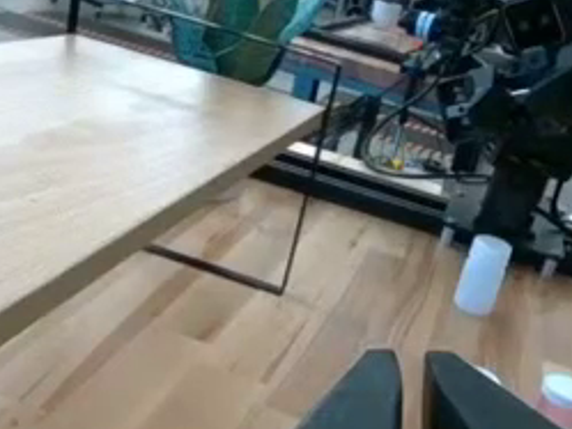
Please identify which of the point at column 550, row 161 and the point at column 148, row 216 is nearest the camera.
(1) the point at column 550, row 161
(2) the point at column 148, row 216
2
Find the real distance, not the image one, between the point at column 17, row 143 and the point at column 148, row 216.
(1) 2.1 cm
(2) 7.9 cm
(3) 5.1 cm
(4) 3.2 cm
2
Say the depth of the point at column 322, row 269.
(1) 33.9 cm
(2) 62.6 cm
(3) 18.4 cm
2
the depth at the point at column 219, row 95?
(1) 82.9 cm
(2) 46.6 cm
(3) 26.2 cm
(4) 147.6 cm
2
